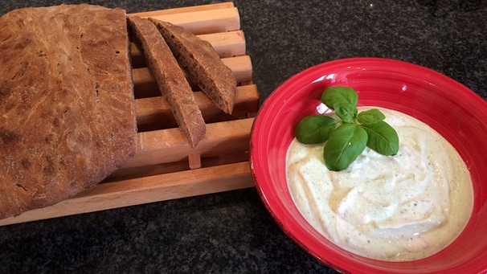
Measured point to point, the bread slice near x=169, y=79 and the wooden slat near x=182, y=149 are 5.5 cm apart.
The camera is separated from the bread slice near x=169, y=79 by 49.6 cm.
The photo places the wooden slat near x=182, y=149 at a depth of 48.7 cm.
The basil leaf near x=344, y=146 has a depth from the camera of 44.3 cm.
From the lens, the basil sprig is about 45.1 cm away.
